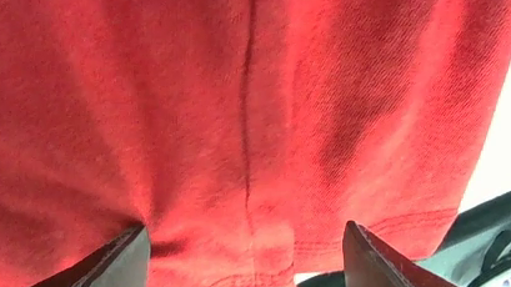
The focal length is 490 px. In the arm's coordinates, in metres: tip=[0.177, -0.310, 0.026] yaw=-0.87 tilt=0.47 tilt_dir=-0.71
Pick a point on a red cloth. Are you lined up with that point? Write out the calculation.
Red cloth: at (243, 64)
Going straight down, the gripper lands at: (233, 219)
Offset right in the image ≈ 0.008 m
Offset up in the image ≈ 0.051 m
Image right, in the arm's axes = (cos(yaw), sin(yaw)) = (cos(-0.87), sin(-0.87)) = (0.645, -0.764)
Image up, in the arm's axes = (-sin(yaw), cos(yaw)) = (0.764, 0.645)
Move = offset right × image right + offset up × image up = 0.008 × (0.645, -0.764) + 0.051 × (0.764, 0.645) = (0.044, 0.027) m
Goal = tip + move = (0.177, -0.310) + (0.044, 0.027) = (0.221, -0.283) m
Length of the move = √(0.044² + 0.027²) = 0.052 m
Lined up (within 0.02 m)? 0.052 ≥ 0.02, so no
